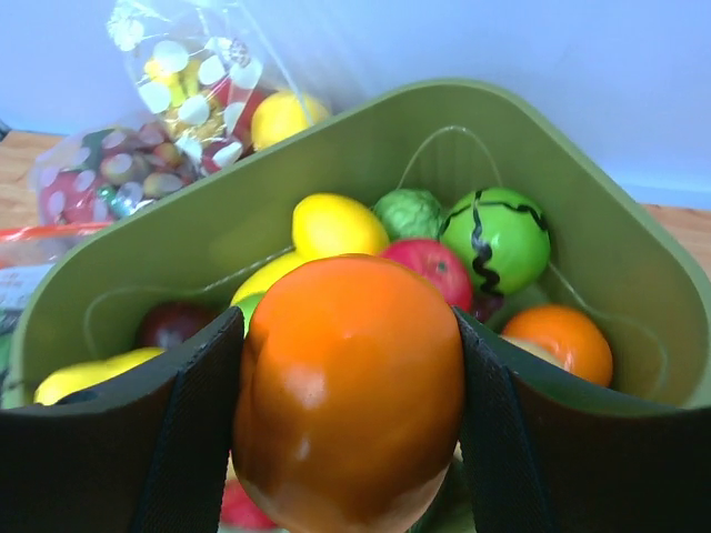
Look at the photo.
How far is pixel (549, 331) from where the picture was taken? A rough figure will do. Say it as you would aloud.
Twenty-nine centimetres.

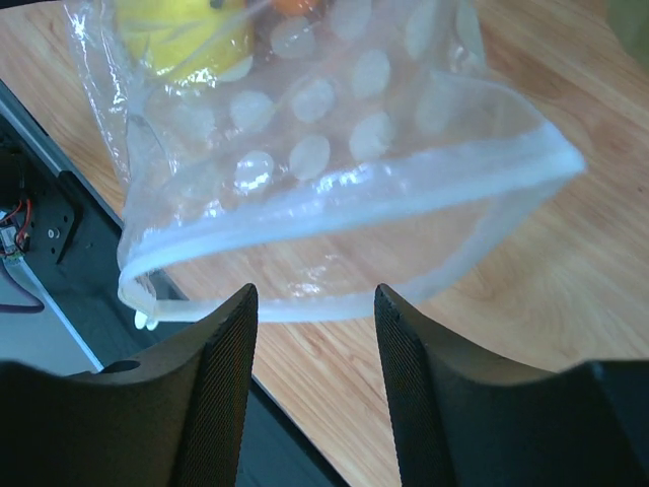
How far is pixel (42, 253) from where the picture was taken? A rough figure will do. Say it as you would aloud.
Forty centimetres.

